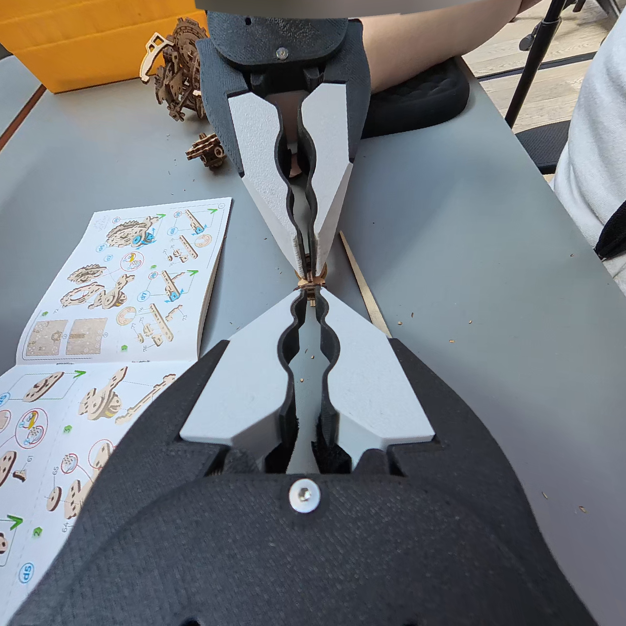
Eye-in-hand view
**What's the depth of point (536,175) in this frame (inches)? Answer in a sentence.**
The depth of point (536,175) is 8.1 inches.

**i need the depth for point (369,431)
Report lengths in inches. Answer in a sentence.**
Looking through the camera, point (369,431) is about 2.6 inches away.

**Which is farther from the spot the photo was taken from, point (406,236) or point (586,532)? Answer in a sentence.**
Depth comparison of point (406,236) and point (586,532): the farther is point (406,236).

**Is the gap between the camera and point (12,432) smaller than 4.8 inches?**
no

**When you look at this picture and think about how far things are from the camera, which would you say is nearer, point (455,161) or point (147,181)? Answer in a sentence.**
Checking point (455,161) against point (147,181), the one with less depth is point (455,161).

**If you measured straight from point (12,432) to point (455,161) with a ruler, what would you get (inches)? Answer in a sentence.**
The direct distance between point (12,432) and point (455,161) works out to 14.6 inches.

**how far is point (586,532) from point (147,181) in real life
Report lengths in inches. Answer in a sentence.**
The direct distance between point (147,181) and point (586,532) works out to 15.9 inches.

